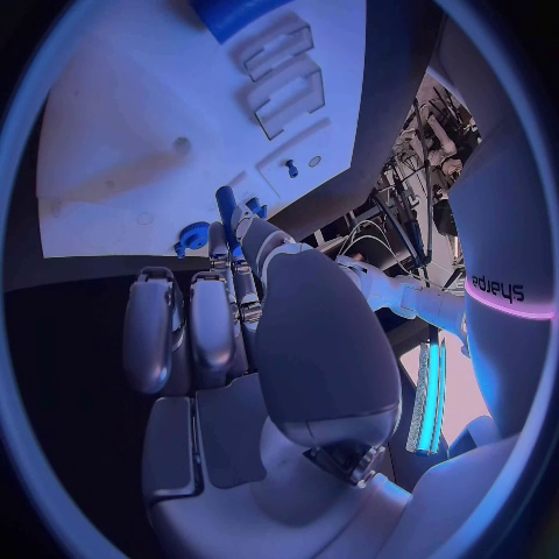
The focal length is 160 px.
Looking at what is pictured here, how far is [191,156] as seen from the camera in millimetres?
132

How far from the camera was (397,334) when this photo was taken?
7.705 feet

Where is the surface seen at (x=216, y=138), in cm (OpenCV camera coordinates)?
(-6.1, -11.5, 12.8)

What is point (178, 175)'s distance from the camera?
142 mm

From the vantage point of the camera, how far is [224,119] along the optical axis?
0.115 m

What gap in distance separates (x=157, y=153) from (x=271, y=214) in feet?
0.868

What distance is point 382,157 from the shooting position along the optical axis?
29.9cm

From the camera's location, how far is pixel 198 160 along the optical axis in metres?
0.141

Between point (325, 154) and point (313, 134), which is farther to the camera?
point (325, 154)

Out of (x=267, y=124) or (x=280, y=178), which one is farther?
(x=280, y=178)

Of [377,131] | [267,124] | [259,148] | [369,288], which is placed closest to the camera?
[267,124]

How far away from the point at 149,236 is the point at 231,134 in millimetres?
178

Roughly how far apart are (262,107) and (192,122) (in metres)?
0.064

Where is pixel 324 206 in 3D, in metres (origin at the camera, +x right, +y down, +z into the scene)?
(0.152, -0.180, 0.454)

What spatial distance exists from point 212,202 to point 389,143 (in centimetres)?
39.0

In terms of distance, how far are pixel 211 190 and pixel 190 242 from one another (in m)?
0.095

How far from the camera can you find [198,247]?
273 millimetres

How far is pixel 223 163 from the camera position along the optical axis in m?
0.163

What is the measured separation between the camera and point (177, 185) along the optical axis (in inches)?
6.05

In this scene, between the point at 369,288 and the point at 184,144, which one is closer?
the point at 184,144

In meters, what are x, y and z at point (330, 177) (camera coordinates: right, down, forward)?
(0.119, -0.177, 0.301)

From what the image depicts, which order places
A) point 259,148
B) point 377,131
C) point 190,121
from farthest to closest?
1. point 377,131
2. point 259,148
3. point 190,121

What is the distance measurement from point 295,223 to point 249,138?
337 millimetres
